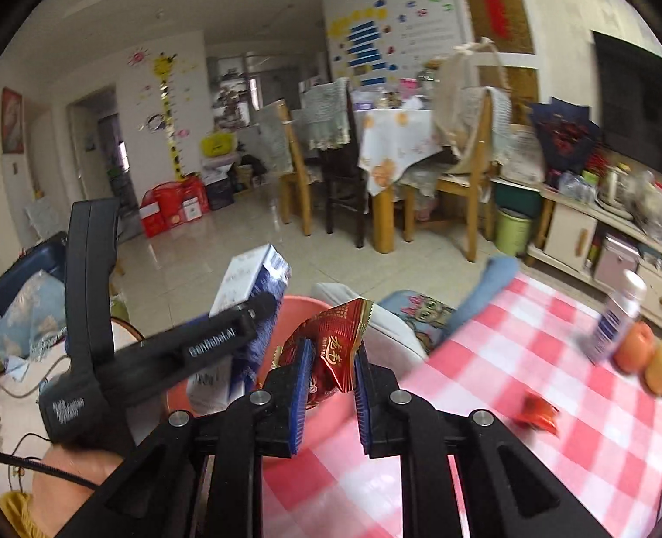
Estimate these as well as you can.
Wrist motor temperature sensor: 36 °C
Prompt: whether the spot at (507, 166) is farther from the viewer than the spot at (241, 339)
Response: yes

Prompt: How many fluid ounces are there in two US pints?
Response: Two US pints contain 32 US fluid ounces.

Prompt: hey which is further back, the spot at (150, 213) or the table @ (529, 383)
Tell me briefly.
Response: The spot at (150, 213) is more distant.

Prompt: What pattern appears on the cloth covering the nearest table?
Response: Pink and white checks

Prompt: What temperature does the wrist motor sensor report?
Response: 36 °C

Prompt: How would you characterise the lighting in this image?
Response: Bright indoor lighting

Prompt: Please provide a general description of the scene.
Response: A black two-jaw gripper holds a shiny red packet in a home interior. Below it are a reddish-pink container and a covered table, on which a spray bottle and some fruit rest. The background shows a dining area with wooden chairs, a tiled floor and decorated white walls.

